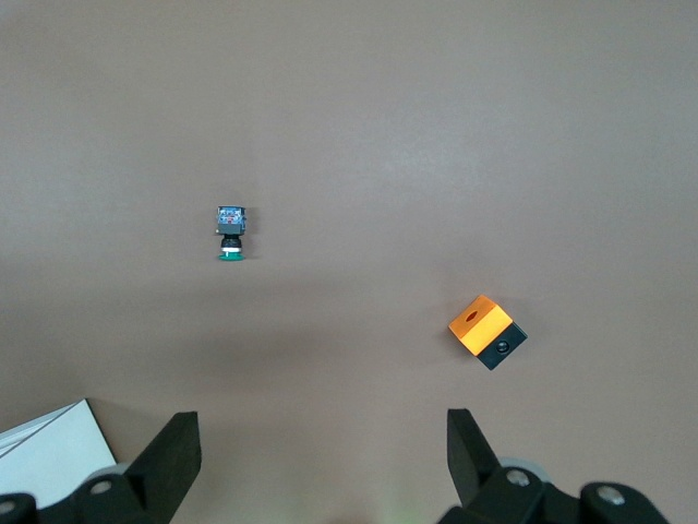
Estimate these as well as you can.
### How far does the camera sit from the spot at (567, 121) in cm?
61.6 centimetres

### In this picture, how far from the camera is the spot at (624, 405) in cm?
67.3 centimetres

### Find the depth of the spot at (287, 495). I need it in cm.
69.3 centimetres

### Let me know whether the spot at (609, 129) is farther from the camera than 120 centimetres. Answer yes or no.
no

